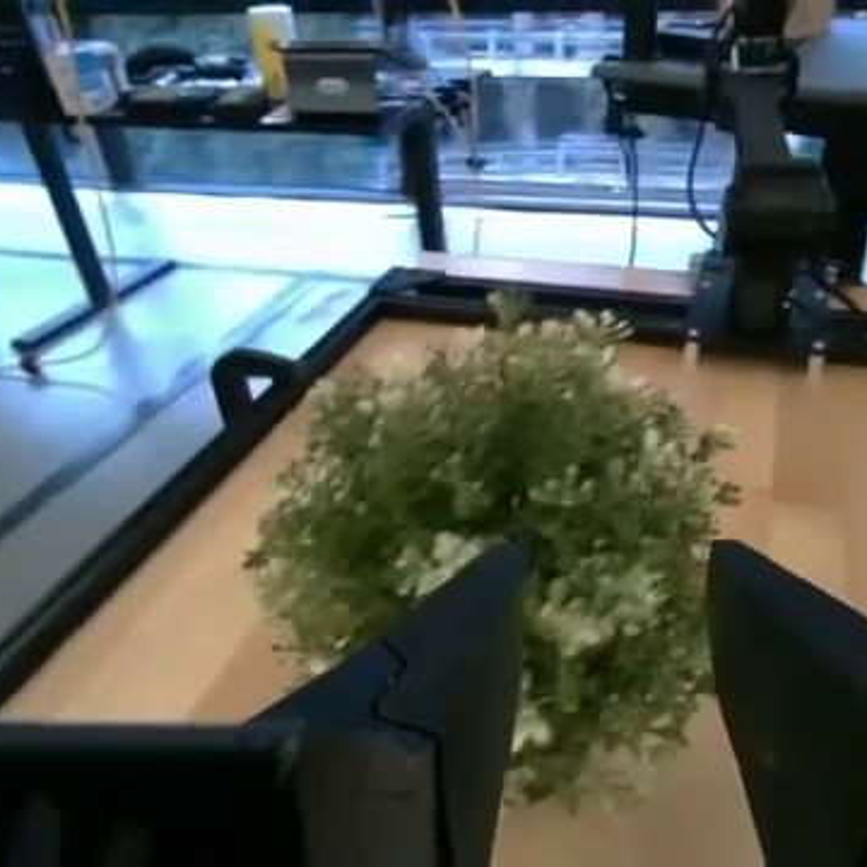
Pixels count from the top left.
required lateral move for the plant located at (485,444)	Left.
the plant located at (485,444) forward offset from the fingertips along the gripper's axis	0.130 metres.
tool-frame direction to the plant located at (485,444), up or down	Down.
